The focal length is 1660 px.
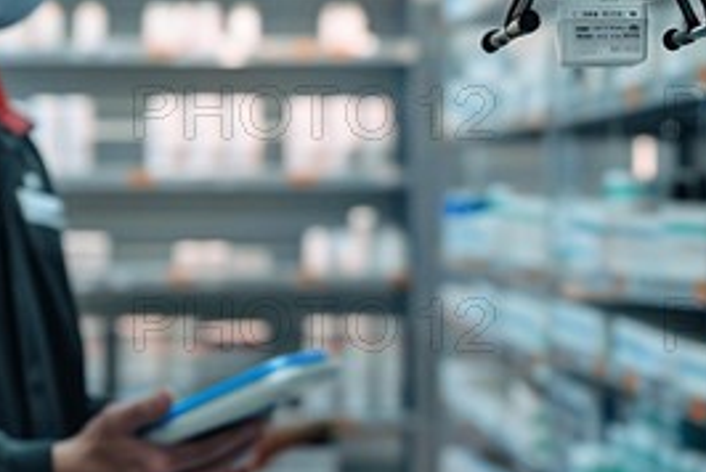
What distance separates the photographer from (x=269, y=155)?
714cm

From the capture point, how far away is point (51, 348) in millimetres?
2079

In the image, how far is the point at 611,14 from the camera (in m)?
0.80

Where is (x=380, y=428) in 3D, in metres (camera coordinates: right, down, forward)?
(0.13, 0.87, 7.56)

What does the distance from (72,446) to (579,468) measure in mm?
2448

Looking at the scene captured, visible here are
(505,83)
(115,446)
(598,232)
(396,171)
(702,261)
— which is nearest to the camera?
(115,446)

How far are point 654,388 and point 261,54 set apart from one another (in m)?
3.78

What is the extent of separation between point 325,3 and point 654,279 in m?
4.46

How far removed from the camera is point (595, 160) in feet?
20.5

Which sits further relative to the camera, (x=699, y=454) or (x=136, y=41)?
(x=136, y=41)

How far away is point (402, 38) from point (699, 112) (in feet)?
12.4

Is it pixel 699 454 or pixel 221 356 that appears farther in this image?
pixel 221 356

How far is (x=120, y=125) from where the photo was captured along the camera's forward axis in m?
7.25

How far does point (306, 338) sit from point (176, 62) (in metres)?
1.31

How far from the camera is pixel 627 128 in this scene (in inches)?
200

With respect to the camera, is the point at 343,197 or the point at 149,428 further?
the point at 343,197

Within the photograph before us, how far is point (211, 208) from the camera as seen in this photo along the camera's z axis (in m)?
7.46

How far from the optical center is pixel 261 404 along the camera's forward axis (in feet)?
5.61

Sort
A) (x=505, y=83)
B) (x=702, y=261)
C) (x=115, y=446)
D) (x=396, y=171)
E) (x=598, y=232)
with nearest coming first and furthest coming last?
(x=115, y=446) < (x=702, y=261) < (x=598, y=232) < (x=505, y=83) < (x=396, y=171)

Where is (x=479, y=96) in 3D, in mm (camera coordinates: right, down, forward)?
(405, -447, 5313)

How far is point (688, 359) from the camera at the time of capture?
10.8 ft

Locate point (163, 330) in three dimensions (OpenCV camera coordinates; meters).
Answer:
(-0.80, 0.40, 7.03)

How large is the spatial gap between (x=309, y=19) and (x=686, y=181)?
157 inches
